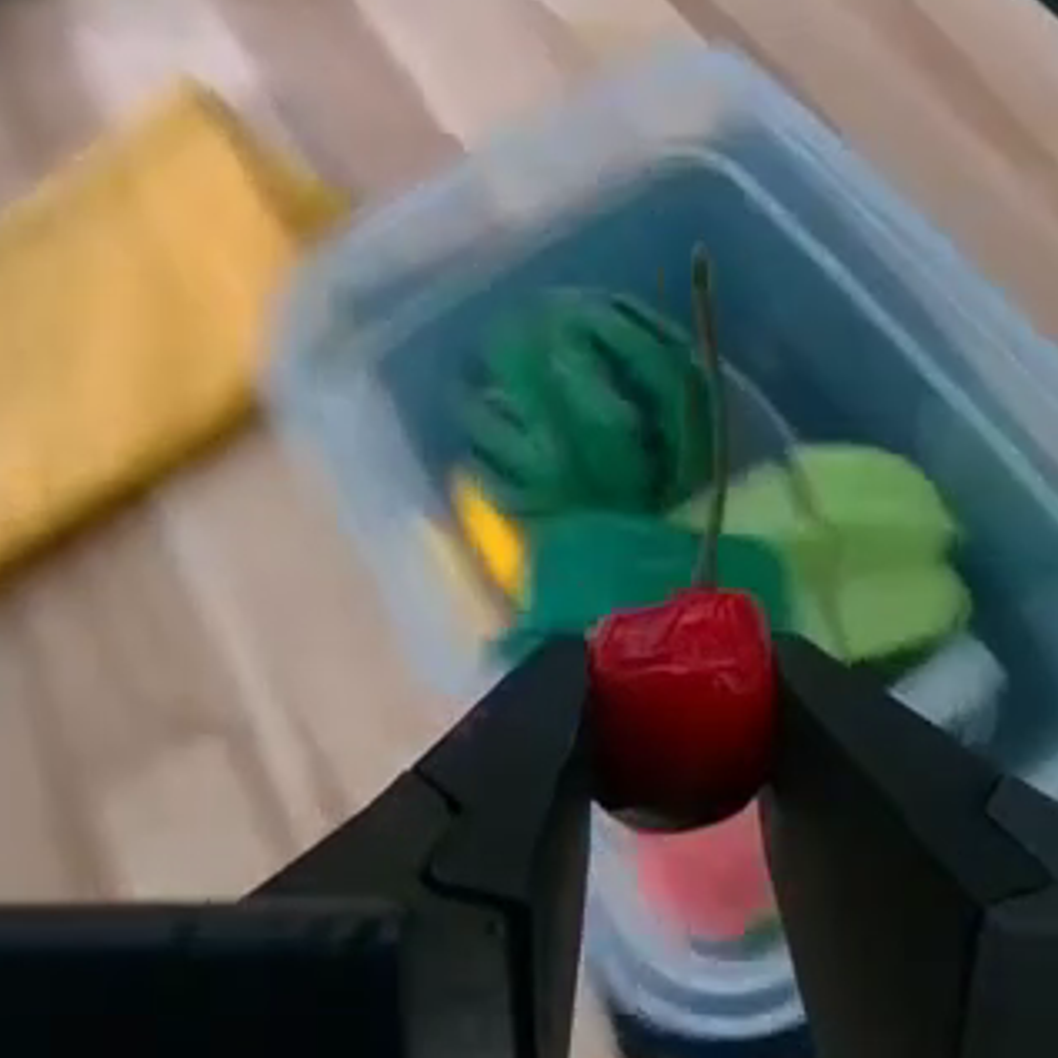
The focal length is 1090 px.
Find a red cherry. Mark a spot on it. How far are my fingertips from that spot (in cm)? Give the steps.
Where the fingertips would meet: at (692, 692), depth ~ 11.0 cm
Red cherry: at (685, 672), depth ~ 9.3 cm
Ahead = object depth - fingertip depth = 9.3 - 11.0 = -1.7 cm
Right of the fingertips ~ -0.2 cm
Down from the fingertips ~ -0.5 cm
Distance = sqrt(ahead**2 + right**2 + down**2) = sqrt((-1.7)**2 + (-0.2)**2 + (-0.5)**2) = 1.8 cm
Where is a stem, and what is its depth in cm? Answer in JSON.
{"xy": [699, 258], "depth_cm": 26.8}
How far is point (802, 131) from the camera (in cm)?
22.1
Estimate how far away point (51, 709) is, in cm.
29.1
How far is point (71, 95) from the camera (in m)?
0.396
